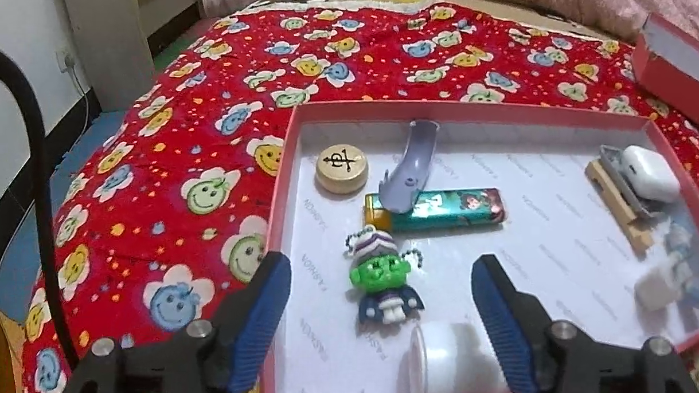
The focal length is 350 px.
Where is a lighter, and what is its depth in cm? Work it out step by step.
Location: (439, 210)
Edge pixels: (364, 213), (503, 206)
Span in pixels = √((503 - 364)² + (213 - 206)²) = 139 px
Actual span ≈ 7.8 cm
Distance from the camera = focal length × actual span / span in pixels = 350 × 7.8 / 139 = 19.6 cm
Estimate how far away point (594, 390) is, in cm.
5.2
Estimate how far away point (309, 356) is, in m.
0.143
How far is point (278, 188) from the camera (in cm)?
16.8
